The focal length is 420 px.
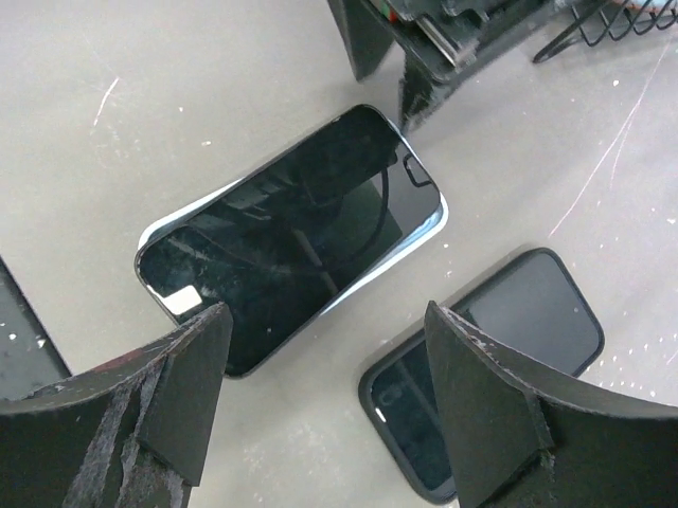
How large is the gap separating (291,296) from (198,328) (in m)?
0.083

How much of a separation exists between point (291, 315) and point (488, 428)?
0.119 meters

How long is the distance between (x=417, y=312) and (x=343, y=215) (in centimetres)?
6.8

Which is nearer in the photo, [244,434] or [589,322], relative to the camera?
[244,434]

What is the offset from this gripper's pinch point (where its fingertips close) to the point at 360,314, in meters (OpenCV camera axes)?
(0.015, 0.010, 0.068)

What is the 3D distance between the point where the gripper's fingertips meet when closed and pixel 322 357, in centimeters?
6.5

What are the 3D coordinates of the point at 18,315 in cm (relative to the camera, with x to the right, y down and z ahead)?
(-13.2, 2.4, 16.9)

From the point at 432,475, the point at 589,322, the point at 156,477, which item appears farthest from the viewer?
the point at 589,322

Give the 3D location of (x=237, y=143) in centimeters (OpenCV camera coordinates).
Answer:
(-5.2, -5.9, 21.4)

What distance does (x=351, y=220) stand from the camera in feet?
0.696

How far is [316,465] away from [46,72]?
0.224 meters

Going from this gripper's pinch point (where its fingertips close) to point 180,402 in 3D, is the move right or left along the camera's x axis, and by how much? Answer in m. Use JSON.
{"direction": "left", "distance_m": 0.034}

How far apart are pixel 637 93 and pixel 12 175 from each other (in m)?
0.414

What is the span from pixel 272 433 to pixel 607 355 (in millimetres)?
216

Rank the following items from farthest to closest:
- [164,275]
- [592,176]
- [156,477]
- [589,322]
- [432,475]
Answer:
[592,176] > [589,322] > [432,475] > [164,275] > [156,477]

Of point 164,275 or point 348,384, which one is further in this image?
point 348,384

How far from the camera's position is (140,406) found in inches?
3.07

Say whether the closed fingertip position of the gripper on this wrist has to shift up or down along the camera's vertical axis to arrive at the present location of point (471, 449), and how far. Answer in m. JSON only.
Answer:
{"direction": "down", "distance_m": 0.026}

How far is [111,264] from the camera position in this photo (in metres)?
0.185

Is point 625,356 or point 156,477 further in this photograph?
point 625,356

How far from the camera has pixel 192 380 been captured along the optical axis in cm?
10.6

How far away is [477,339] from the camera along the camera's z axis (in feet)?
0.360

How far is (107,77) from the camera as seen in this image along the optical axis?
20.0 centimetres

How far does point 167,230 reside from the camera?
0.183 m

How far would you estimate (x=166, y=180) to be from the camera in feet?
0.654

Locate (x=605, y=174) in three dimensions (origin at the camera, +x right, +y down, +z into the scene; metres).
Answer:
(0.191, -0.060, 0.294)

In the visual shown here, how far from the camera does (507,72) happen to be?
0.282 meters
